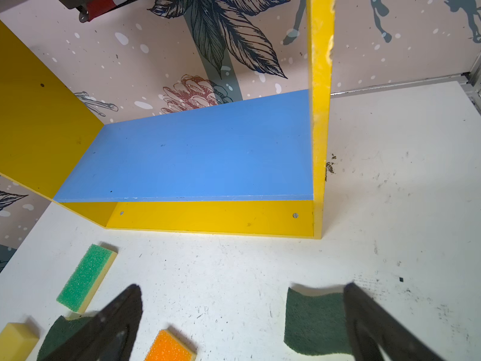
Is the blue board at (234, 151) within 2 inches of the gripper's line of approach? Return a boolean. True
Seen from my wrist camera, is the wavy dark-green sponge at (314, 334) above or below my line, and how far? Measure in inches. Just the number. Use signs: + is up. -8.1
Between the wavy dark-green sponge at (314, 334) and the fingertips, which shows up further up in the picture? The fingertips
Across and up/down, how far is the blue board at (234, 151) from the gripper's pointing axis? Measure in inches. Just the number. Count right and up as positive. (-0.4, -0.9)
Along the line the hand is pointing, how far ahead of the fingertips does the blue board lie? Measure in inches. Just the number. 9.6
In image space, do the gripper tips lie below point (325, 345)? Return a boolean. False
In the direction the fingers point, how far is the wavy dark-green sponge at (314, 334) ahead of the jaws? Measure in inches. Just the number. 3.5
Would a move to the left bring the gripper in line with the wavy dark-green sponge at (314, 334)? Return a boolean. False
